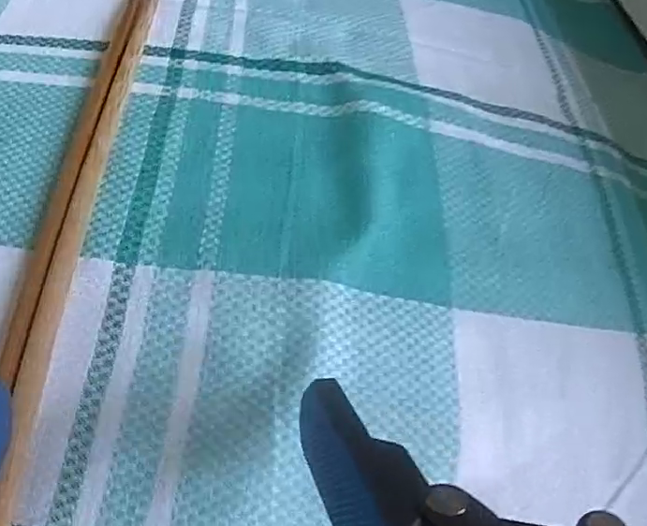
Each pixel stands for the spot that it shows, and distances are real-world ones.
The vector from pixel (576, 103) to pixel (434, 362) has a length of 164 millimetres.
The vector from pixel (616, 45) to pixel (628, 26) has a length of 43 millimetres.
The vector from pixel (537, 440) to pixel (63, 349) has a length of 135 millimetres.
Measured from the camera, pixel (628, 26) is 327 millimetres away.
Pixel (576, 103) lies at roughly 251 millimetres from the camera.
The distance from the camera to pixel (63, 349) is 134 millimetres.
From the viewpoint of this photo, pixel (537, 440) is 156 millimetres away.
